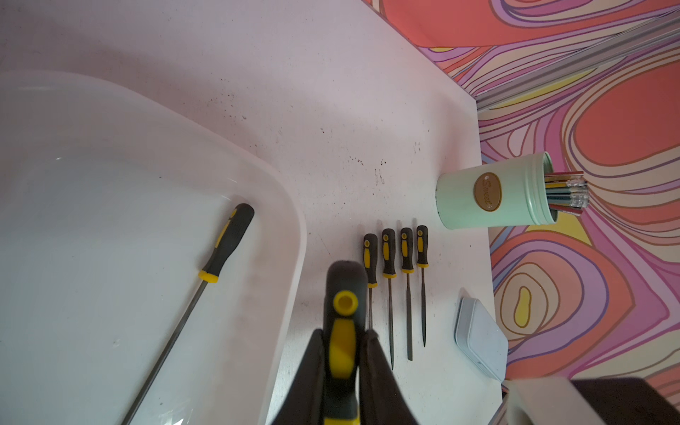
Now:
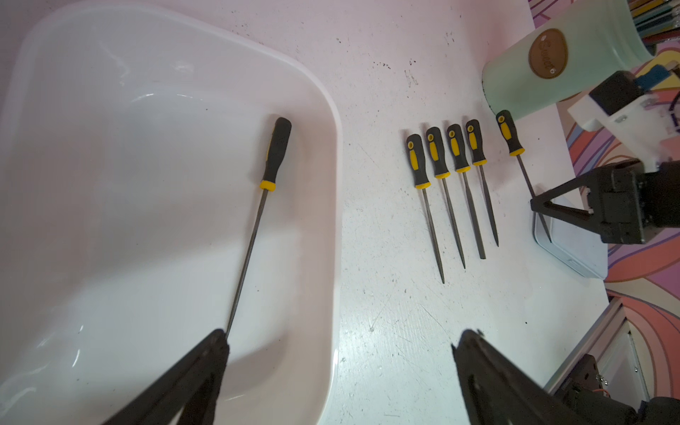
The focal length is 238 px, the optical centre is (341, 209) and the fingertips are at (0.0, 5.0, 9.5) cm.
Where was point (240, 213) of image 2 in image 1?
[172, 300]
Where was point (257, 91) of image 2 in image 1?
[225, 177]
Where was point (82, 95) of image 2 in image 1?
out of view
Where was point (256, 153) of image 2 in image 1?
[211, 232]
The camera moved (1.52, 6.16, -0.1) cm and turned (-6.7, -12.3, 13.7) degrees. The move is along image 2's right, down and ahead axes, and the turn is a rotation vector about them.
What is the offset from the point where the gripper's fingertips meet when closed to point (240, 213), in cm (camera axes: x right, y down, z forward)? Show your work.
Match in image 1: (172, 300)
Lens distortion: small
Corrected for the turn = (172, 300) rotated by (6.7, 12.3, -13.7) degrees = (263, 288)
Disparity in y = 288 - 213 = 75 px
Pixels from centre = 288 - 209 = 79 px
Depth = (focal length × move down - pixels from centre × move ahead) / disparity = (238 × 6.16 - 79 × (-0.1)) / 75 = (1466.08 - (-7.9)) / 75 = 1473.98 / 75 = 19.7 cm
Right of the camera = (x - centre x) × depth / focal length = (240 - 341) × 19.7 / 238 = -8.4 cm
Down from the camera = (y - centre y) × depth / focal length = (213 - 209) × 19.7 / 238 = 0.3 cm
From the fingertips = (right, down, depth) - fingertips = (-8.4, 0.3, 19.7) - (0.0, 5.0, 9.5) = (-8.4, -4.7, 10.2) cm
Between the fingers? no
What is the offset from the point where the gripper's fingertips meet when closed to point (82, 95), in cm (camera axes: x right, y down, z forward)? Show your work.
Match in image 1: out of view, so can't triangulate
Depth ≈ 14.1 cm
Right of the camera ≈ -15.4 cm
Down from the camera ≈ -6.3 cm
From the fingertips = (right, down, depth) - fingertips = (-15.4, -6.3, 14.1) - (0.0, 5.0, 9.5) = (-15.4, -11.3, 4.6) cm
Between the fingers? no
